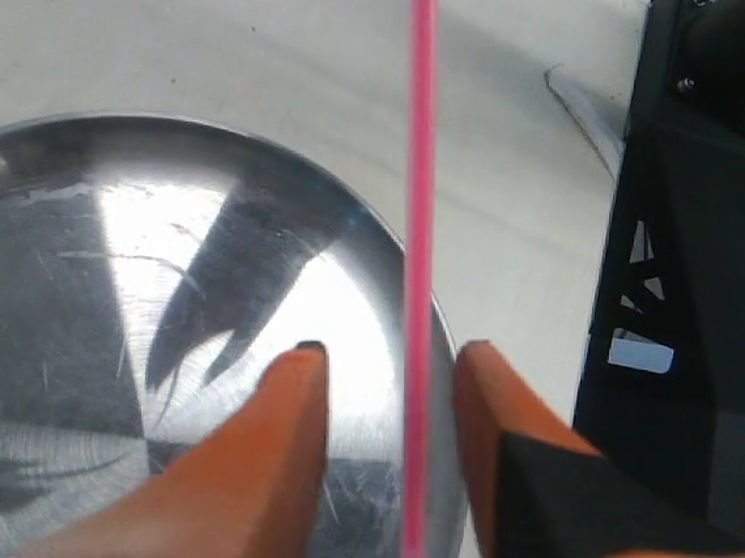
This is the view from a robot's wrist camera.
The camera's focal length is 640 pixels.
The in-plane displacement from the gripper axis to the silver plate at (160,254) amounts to 10 centimeters left and 4 centimeters down.
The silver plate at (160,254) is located 18 centimeters from the end effector's fingertips.
